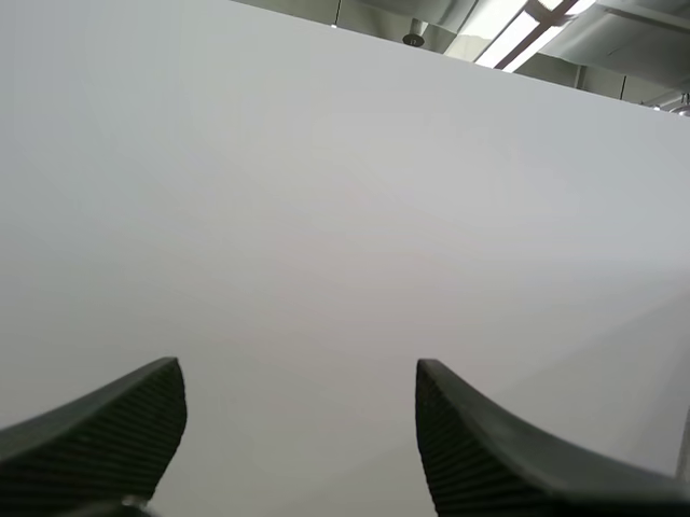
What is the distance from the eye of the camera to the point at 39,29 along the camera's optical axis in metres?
0.339

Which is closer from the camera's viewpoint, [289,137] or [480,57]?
[289,137]

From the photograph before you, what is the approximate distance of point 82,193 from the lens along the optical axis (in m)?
0.344

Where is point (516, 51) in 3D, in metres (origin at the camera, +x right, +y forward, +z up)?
(0.713, 1.746, 0.894)

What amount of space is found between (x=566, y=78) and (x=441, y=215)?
9.539ft

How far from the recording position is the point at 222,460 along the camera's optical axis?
0.367 metres

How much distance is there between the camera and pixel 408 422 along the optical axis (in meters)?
0.380

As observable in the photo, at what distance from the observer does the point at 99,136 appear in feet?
1.128

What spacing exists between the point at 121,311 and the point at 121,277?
0.096 feet

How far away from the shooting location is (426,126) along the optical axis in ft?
1.202

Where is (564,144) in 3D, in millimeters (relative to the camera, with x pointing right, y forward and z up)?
(198, 379, 108)

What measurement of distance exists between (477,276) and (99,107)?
35.4 cm

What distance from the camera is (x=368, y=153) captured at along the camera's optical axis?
362 millimetres

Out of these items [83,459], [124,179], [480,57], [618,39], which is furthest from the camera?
[480,57]

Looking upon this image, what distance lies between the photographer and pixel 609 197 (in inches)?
15.14

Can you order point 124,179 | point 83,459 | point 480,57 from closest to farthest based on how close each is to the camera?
1. point 83,459
2. point 124,179
3. point 480,57

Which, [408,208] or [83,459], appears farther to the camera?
[408,208]

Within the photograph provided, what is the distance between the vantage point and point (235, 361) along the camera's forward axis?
0.363 meters

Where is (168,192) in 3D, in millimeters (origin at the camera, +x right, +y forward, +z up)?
(-150, 349, 59)

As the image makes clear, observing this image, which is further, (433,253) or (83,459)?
(433,253)

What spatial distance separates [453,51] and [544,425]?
2676 millimetres

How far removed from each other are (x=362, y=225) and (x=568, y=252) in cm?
19.3

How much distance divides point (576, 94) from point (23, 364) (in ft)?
1.765
